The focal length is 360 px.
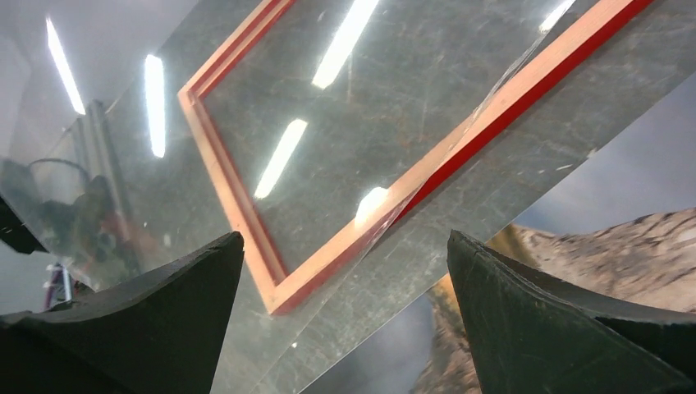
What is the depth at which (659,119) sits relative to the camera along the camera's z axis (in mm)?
203

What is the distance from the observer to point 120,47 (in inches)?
23.88

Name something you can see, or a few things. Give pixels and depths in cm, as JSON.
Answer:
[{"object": "pane", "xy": [409, 107], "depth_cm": 30.0}]

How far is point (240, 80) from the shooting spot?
43.4cm

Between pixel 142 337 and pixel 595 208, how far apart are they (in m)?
0.23

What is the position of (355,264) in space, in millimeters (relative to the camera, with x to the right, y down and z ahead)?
(7, 52, 277)

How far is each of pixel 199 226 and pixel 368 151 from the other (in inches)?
8.05

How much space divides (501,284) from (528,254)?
0.445 feet

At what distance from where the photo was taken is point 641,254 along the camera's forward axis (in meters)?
0.18

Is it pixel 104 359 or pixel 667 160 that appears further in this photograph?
pixel 667 160

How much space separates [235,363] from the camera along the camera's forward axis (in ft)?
0.98

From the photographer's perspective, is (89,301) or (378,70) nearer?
(89,301)

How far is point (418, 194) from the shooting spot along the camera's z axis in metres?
0.26

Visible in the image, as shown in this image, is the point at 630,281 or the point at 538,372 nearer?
the point at 538,372

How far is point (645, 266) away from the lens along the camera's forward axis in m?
0.18

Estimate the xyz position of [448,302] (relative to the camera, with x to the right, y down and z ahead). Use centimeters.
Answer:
(6.6, 6.7, 22.8)

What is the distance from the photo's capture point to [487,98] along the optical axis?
0.27 meters

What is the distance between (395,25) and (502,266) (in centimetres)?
30.2
